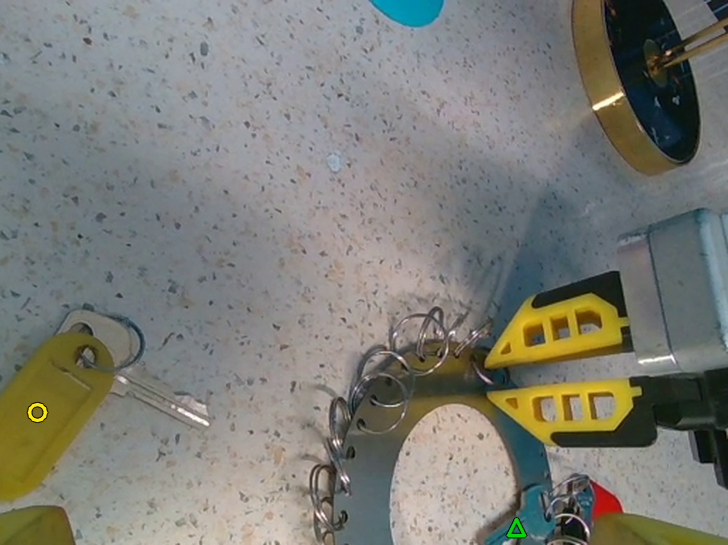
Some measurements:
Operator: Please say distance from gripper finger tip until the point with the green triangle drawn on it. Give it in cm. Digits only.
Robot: 18.9
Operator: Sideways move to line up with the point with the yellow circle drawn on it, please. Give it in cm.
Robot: left by 7.7
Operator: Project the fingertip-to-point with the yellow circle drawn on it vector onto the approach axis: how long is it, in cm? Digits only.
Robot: 5.1
